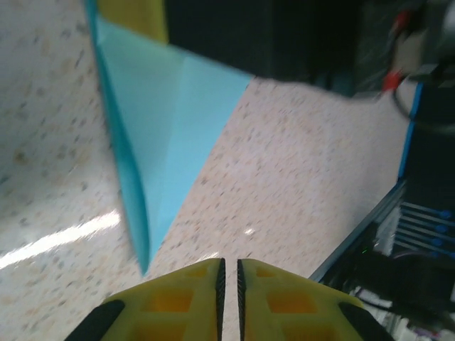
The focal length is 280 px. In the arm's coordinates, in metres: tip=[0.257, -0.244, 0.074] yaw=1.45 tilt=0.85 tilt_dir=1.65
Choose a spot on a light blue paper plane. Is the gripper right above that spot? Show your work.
Light blue paper plane: pixel (171, 99)
Going straight down, the gripper lands at: (133, 211)
Gap right in the picture: about 0.027 m
Gap up in the picture: about 0.052 m
Picture right, in the arm's axes = (cos(yaw), sin(yaw)) = (cos(1.45), sin(1.45)) = (0.121, 0.993)
Picture up, in the arm's axes = (-sin(yaw), cos(yaw)) = (-0.993, 0.121)
Move = gap right * picture right + gap up * picture up = 0.027 * (0.121, 0.993) + 0.052 * (-0.993, 0.121) = (-0.048, 0.033) m
Goal = tip + move = (0.257, -0.244) + (-0.048, 0.033) = (0.209, -0.211) m
Distance to move = sqrt((-0.048)^2 + 0.033^2) = 0.058 m
Lined up (within 0.02 m)? 0.058 >= 0.02, so no
